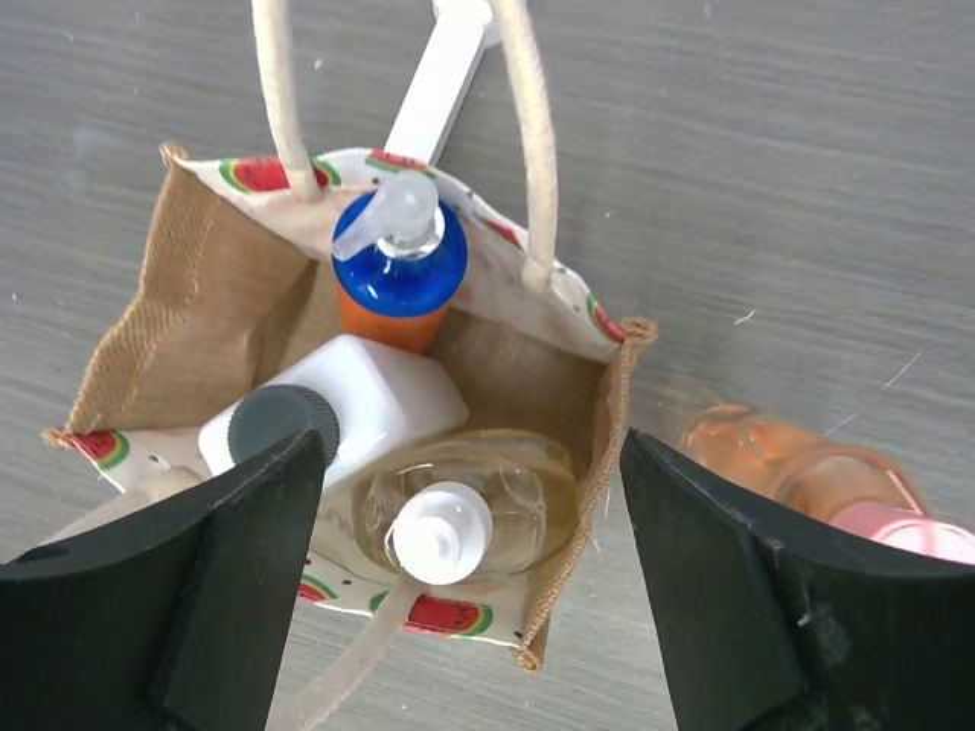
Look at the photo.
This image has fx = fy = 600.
**Question:** Relative to my gripper, is the bag at (235, 303) on the left or the right?
**Answer:** Left

**Question:** What's the approach-axis offset to the bag at (235, 303) from the fingertips (millimetres)?
**Answer:** About 136 millimeters

**Question:** How far the fingers are from the pink cap at (878, 521) (millimetres)?
**Answer:** About 120 millimeters

**Question:** Fingertips to the blue-capped orange bottle at (398, 242): how far (millimetres)?
**Answer:** About 92 millimeters

